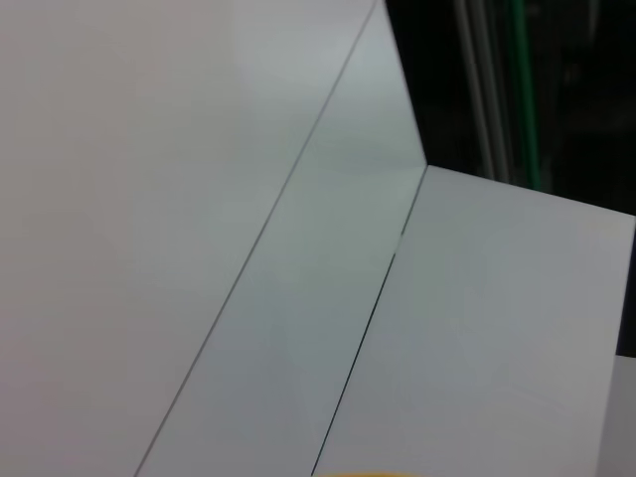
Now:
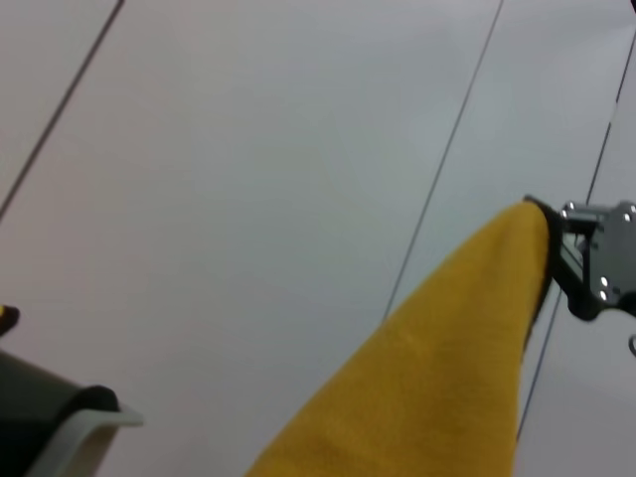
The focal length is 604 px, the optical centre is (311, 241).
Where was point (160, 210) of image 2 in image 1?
out of view
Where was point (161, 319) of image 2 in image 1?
out of view
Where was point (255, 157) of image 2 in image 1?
out of view
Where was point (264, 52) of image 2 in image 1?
[34, 164]
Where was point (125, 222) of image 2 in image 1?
out of view
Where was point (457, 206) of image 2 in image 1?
[240, 339]
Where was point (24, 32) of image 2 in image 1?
out of view
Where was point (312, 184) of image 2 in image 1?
[72, 318]
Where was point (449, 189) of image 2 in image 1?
[234, 322]
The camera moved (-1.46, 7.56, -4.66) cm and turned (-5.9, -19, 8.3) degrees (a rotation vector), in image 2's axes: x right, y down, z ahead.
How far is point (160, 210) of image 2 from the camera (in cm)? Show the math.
In image 1: out of view, so can't triangulate
Estimated depth ≈ 45.1 cm
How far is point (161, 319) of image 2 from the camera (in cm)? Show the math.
In image 1: out of view, so can't triangulate
Estimated depth ≈ 46.1 cm
